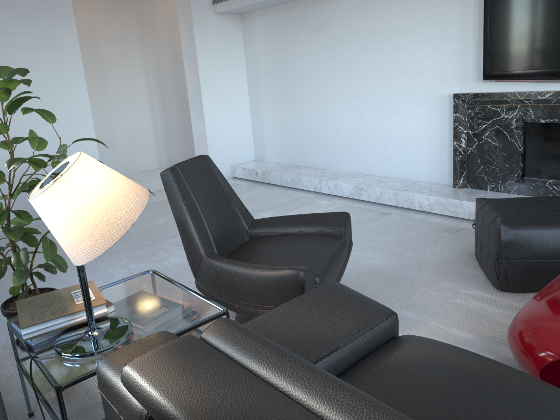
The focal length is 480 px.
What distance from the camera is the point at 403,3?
13.3 ft

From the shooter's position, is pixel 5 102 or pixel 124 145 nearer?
pixel 5 102

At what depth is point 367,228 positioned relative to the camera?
143 inches

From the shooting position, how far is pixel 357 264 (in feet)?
9.83

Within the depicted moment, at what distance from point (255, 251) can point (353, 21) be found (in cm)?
292

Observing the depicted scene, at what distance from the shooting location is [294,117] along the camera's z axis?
538 centimetres

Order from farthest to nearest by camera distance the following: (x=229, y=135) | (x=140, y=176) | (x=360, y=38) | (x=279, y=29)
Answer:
1. (x=140, y=176)
2. (x=229, y=135)
3. (x=279, y=29)
4. (x=360, y=38)

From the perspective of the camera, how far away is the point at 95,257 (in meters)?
1.41

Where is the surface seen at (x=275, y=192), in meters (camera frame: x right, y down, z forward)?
(-0.05, 0.02, 4.96)

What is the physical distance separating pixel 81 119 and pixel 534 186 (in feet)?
13.0

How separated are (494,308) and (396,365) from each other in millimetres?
1188

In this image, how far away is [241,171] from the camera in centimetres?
569

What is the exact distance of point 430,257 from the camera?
9.89 ft

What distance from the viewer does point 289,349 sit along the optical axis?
1.43 m

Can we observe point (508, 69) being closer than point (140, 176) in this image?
Yes

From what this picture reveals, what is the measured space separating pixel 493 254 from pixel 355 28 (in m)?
2.71

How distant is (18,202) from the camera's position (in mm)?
4370

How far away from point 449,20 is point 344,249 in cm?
235

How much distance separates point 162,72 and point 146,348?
609 cm

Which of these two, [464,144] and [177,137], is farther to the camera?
[177,137]

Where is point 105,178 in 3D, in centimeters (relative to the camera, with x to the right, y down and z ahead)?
(-52, -4, 144)

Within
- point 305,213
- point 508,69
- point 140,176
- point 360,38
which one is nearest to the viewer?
point 508,69

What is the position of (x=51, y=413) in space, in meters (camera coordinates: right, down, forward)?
(-0.70, 0.69, 1.49)
